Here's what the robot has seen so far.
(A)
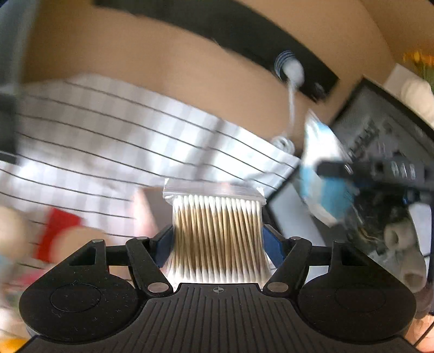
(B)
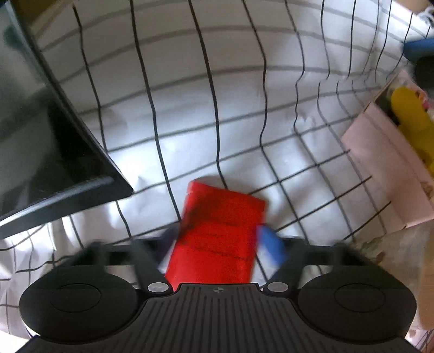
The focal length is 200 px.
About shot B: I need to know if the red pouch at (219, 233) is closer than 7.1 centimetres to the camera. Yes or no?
no
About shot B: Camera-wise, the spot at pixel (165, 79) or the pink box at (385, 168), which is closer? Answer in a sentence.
Of the spot at pixel (165, 79) and the pink box at (385, 168), the lower depth value goes to the spot at pixel (165, 79).
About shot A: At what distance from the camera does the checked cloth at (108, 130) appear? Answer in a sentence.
Judging by eye, the checked cloth at (108, 130) is 31.6 centimetres from the camera.
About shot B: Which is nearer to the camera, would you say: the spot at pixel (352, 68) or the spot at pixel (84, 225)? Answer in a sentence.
Of the spot at pixel (352, 68) and the spot at pixel (84, 225), the shallower in depth is the spot at pixel (84, 225).
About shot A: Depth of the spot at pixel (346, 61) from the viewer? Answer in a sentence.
Looking through the camera, the spot at pixel (346, 61) is about 32.2 centimetres away.
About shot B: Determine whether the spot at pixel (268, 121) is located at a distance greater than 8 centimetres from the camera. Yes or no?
yes
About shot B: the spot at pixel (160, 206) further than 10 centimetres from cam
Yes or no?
yes
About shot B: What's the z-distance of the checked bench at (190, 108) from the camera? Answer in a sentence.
Measured from the camera, the checked bench at (190, 108) is 14.5 centimetres away.
